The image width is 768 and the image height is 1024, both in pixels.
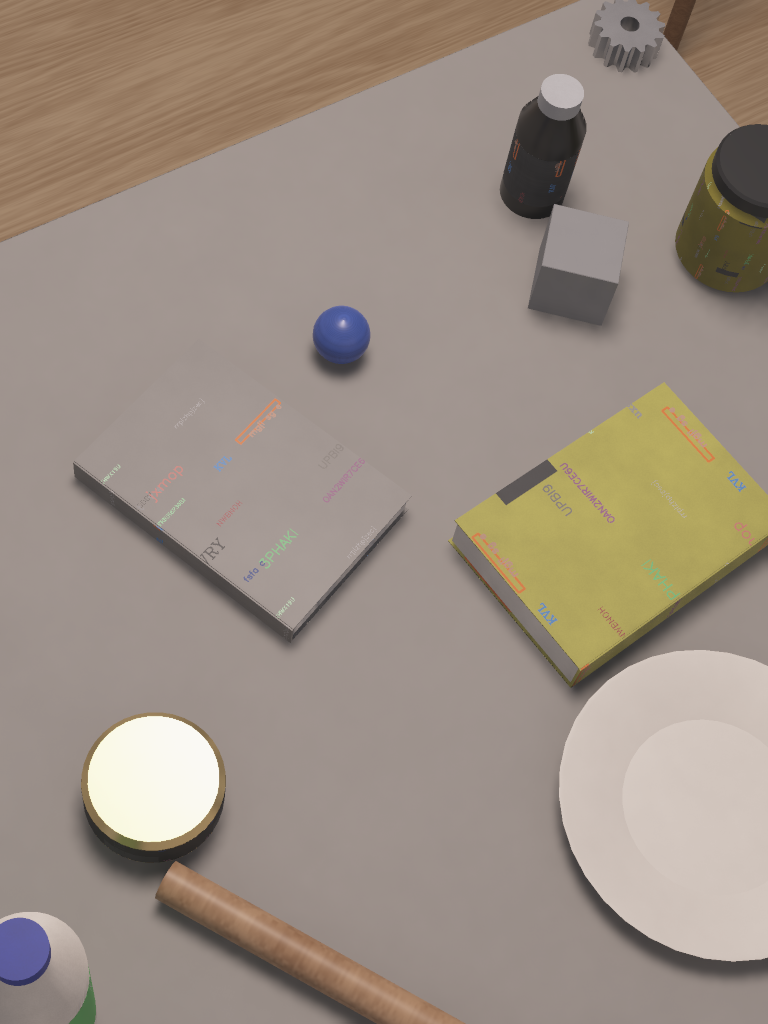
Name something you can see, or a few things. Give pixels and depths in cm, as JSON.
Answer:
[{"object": "ball", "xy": [341, 334], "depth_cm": 117.6}, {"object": "book", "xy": [615, 532], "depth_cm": 113.8}]

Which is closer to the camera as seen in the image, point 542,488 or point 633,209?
point 542,488

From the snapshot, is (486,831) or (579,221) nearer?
(486,831)

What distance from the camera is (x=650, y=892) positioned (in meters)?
1.054

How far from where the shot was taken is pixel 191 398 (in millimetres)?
1160

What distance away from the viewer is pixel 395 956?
103.0 centimetres

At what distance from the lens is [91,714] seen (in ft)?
3.532

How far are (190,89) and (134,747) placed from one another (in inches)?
64.45

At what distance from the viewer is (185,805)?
1.021 m

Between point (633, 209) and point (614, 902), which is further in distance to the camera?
point (633, 209)

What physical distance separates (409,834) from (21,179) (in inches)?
61.42

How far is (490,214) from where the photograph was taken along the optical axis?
4.202ft

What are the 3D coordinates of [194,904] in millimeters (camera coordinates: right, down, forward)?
(-110, 227, 1007)

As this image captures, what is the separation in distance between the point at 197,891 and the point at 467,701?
8.40 inches

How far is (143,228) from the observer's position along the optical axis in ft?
4.074

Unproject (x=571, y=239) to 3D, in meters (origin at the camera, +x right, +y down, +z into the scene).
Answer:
(0.130, -0.189, 1.211)

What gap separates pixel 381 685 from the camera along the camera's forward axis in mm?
1106

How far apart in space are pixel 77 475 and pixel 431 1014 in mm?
413
